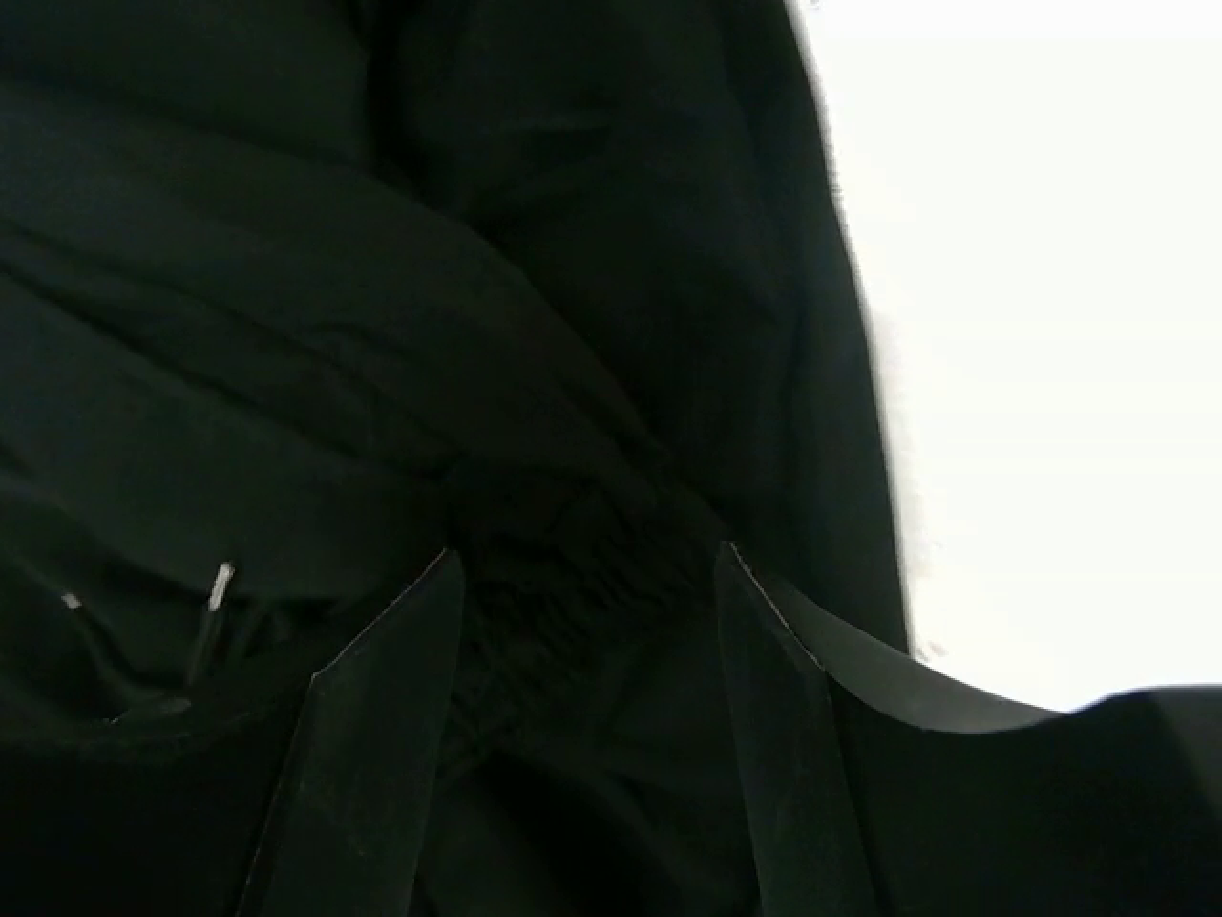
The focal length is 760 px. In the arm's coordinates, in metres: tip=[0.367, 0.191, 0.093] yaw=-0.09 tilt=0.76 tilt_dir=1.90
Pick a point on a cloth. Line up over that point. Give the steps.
Cloth: pixel (575, 554)
Going straight down, the gripper lands at: (637, 524)
Error right in the image ~ -0.014 m
Error up in the image ~ -0.007 m
Image right, in the arm's axes = (cos(yaw), sin(yaw)) = (cos(-0.09), sin(-0.09)) = (0.996, -0.090)
Image up, in the arm's axes = (-sin(yaw), cos(yaw)) = (0.090, 0.996)
Move = error right * image right + error up * image up = -0.014 * (0.996, -0.090) + (-0.007) * (0.090, 0.996) = (-0.015, -0.006) m
Goal = tip + move = (0.367, 0.191) + (-0.015, -0.006) = (0.352, 0.185) m
Distance to move = sqrt((-0.015)**2 + (-0.006)**2) = 0.016 m
Lined up before the move (within 0.02 m)? 0.016 < 0.02, so yes
